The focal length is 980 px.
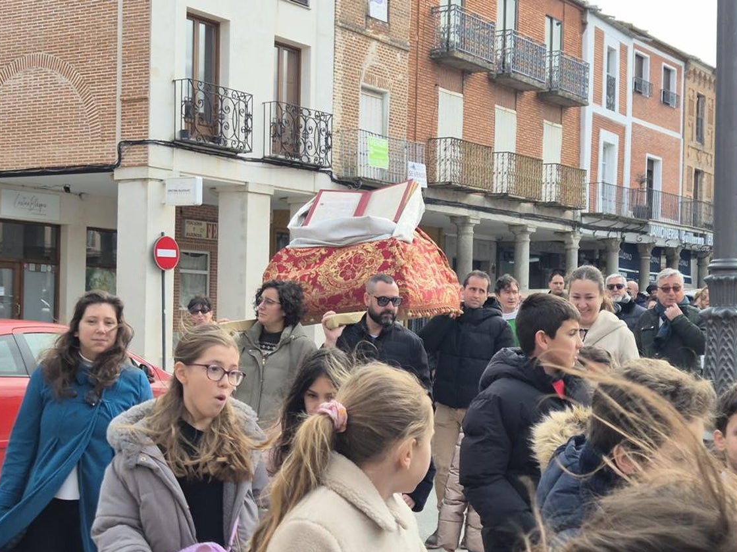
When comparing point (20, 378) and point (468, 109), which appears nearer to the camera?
point (20, 378)

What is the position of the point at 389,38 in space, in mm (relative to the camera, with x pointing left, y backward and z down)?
(-489, -23053, -5618)

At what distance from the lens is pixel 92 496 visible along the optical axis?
4269 mm

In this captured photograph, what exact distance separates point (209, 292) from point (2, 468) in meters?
17.6

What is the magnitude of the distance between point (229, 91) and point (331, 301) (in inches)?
470

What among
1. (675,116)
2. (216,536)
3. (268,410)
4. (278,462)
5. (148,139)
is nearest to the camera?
(216,536)

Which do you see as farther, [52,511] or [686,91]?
[686,91]

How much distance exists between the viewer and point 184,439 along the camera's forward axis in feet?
11.2

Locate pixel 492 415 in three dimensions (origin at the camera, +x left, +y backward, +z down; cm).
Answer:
(-52, -412, 59)

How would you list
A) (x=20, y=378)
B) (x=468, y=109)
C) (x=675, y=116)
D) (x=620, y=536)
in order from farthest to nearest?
(x=675, y=116)
(x=468, y=109)
(x=20, y=378)
(x=620, y=536)

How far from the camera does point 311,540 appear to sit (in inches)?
88.6

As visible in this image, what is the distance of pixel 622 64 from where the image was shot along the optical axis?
1315 inches

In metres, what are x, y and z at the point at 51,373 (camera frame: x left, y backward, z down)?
(1.45, -4.45, 0.45)

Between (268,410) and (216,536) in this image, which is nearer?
(216,536)

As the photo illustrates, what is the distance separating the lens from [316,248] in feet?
25.9

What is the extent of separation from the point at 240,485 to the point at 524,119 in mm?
26288

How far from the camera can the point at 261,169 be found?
19.4 metres

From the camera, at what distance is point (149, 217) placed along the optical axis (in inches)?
683

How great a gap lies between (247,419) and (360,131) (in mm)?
18620

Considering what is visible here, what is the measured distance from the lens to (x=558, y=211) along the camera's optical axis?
97.3ft

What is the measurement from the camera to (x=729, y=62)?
7058 mm

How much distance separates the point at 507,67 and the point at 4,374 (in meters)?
21.0

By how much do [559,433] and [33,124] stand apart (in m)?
17.0
